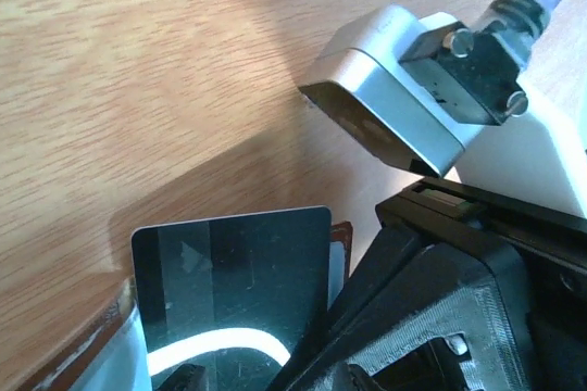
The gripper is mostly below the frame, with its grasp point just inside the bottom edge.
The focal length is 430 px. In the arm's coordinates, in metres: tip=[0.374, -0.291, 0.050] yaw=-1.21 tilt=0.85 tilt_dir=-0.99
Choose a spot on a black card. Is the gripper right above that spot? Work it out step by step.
Black card: pixel (240, 279)
Spot straight below the gripper: (181, 336)
Offset right in the picture ≈ 0.017 m
Offset up in the picture ≈ 0.014 m
Picture right, in the arm's axes = (cos(yaw), sin(yaw)) = (cos(-1.21), sin(-1.21)) = (0.353, -0.936)
Picture up, in the arm's axes = (-sin(yaw), cos(yaw)) = (0.936, 0.353)
Move = offset right · picture right + offset up · picture up = 0.017 · (0.353, -0.936) + 0.014 · (0.936, 0.353) = (0.019, -0.011) m
Goal = tip + move = (0.374, -0.291) + (0.019, -0.011) = (0.393, -0.302) m
Length of the move = √(0.019² + (-0.011)²) = 0.022 m
Lined up (within 0.02 m)? 0.022 ≥ 0.02, so no
